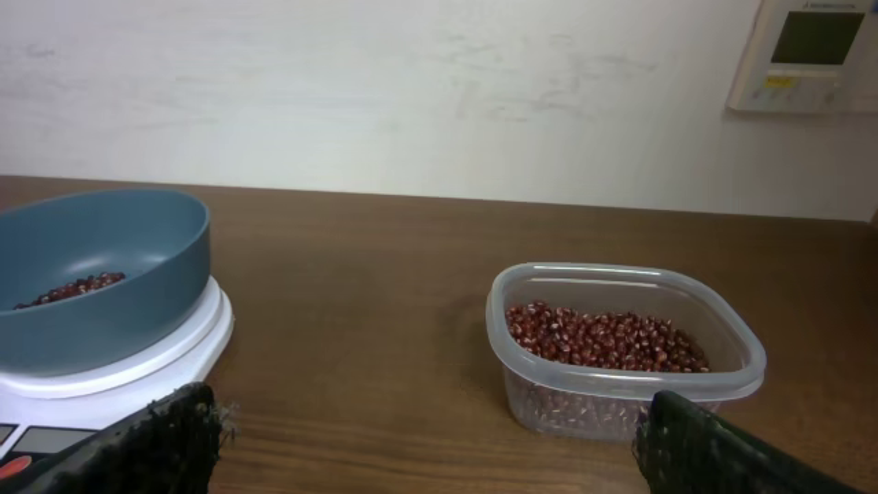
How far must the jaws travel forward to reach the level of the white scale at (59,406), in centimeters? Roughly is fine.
13 centimeters.
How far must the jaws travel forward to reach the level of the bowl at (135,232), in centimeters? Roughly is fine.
27 centimeters.
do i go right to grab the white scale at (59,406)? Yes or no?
No.
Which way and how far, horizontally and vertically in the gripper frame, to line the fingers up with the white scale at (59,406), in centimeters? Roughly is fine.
Left by 23 centimeters, down by 13 centimeters.
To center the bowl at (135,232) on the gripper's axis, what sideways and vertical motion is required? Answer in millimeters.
Left by 252 millimeters, down by 71 millimeters.
